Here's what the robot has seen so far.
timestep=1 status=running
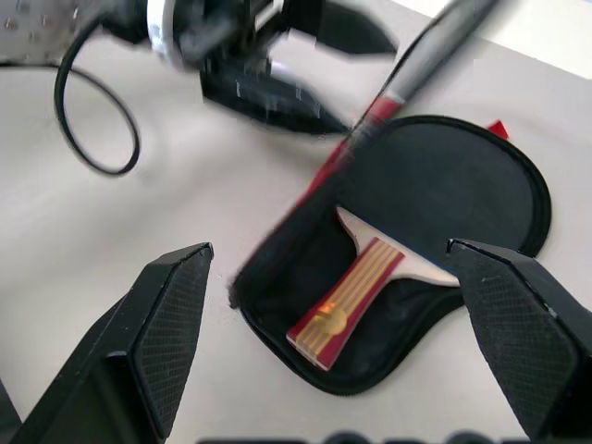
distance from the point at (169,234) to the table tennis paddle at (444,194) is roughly 0.23 metres
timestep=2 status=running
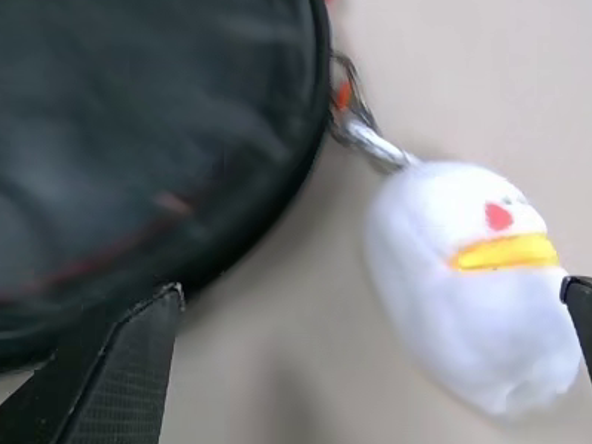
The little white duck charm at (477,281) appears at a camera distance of 0.15 metres.
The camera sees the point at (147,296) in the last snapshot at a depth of 0.09 metres.
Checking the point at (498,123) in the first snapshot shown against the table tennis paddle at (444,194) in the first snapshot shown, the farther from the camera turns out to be the point at (498,123) in the first snapshot shown.
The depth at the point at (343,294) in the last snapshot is 0.17 metres.
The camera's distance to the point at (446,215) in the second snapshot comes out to 0.16 metres.
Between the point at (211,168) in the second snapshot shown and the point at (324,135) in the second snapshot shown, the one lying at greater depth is the point at (324,135) in the second snapshot shown.
